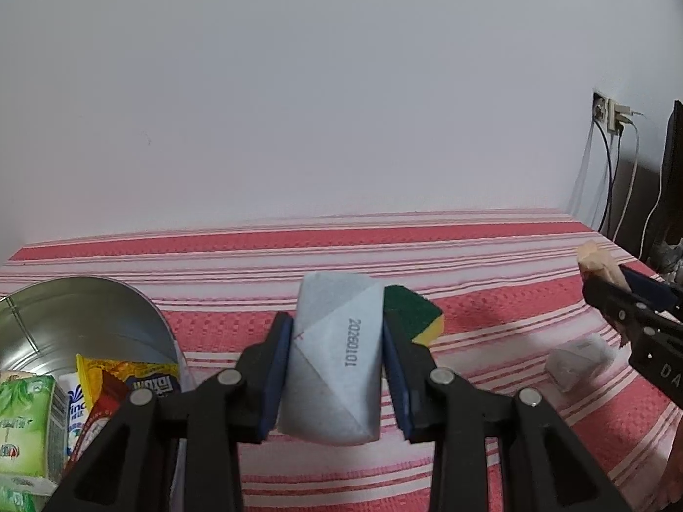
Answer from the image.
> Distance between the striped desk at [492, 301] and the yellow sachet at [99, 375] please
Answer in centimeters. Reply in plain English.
A straight line from the striped desk at [492, 301] to the yellow sachet at [99, 375] would be 34 cm long.
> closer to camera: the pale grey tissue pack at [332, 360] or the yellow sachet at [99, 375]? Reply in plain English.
Out of the pale grey tissue pack at [332, 360] and the yellow sachet at [99, 375], closest to the camera is the pale grey tissue pack.
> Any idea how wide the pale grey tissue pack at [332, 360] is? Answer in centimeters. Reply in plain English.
Side to side, the width of the pale grey tissue pack at [332, 360] is about 3 cm.
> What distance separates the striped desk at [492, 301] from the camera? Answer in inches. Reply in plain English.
The striped desk at [492, 301] sits 11 in from the camera.
